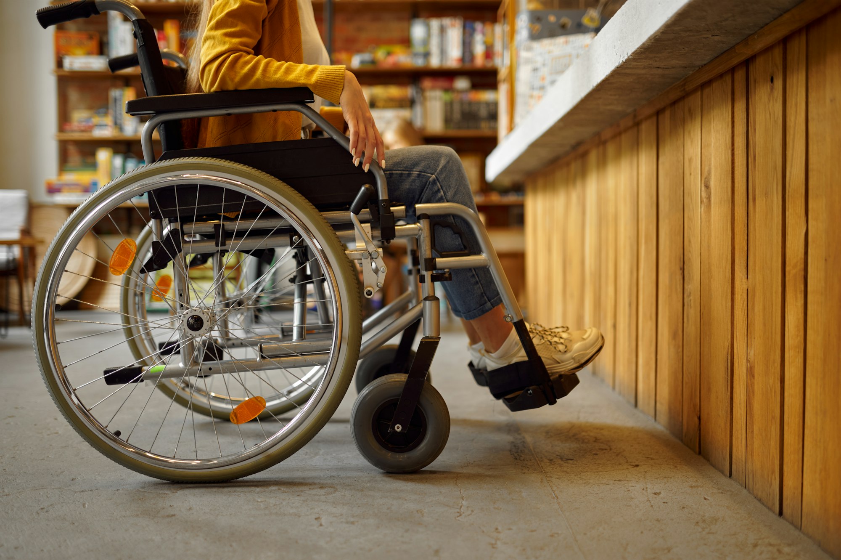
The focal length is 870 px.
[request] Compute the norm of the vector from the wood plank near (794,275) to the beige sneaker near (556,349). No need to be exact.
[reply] 0.5 m.
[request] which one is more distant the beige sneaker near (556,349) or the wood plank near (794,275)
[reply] The beige sneaker.
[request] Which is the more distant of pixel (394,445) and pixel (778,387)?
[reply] Pixel (394,445).
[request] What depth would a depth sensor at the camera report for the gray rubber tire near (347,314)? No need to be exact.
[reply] 1.6 m.
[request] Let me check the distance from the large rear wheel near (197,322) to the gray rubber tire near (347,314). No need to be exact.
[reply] 0.3 m.
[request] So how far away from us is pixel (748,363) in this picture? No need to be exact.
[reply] 1.6 m.
